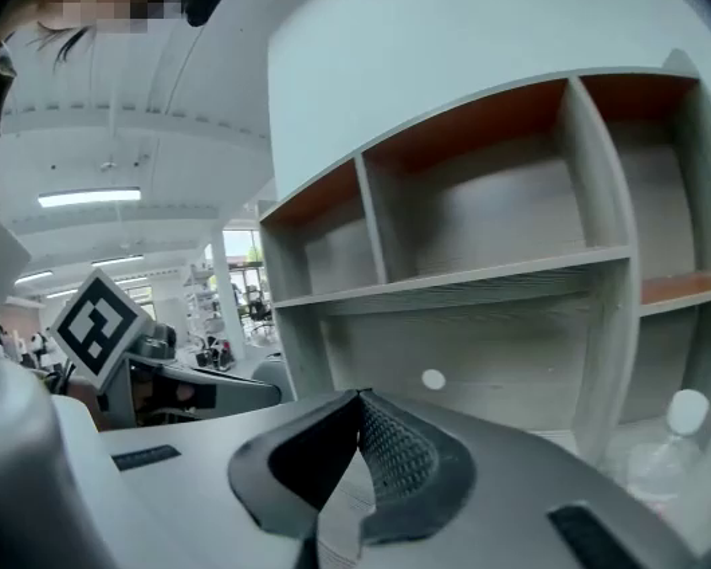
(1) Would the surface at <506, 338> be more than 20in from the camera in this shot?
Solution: No
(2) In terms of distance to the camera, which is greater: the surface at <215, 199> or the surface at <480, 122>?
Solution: The surface at <215, 199> is the more distant one.
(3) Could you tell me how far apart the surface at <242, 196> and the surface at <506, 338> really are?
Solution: roughly 142.2in
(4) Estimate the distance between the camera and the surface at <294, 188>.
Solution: I'd estimate 21.7in.
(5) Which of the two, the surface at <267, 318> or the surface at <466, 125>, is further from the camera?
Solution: The surface at <267, 318> is the farther one.
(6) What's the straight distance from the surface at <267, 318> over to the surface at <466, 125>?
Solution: Approximately 187.6in.
